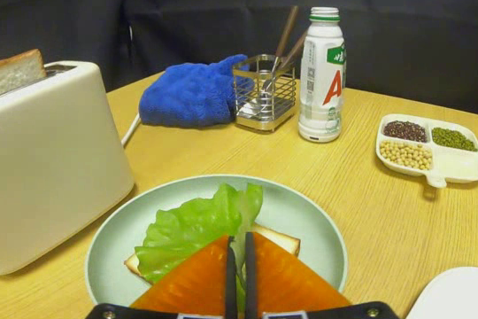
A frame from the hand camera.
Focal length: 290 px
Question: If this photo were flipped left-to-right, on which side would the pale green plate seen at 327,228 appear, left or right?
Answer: left

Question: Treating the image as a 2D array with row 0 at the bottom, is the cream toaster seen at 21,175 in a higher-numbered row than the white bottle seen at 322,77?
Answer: no

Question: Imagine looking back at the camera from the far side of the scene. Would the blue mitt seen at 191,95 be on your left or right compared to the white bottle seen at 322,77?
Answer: right

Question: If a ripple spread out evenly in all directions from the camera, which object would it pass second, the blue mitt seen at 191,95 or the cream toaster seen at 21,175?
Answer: the blue mitt

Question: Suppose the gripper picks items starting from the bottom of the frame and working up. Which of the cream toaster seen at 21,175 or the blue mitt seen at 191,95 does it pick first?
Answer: the cream toaster

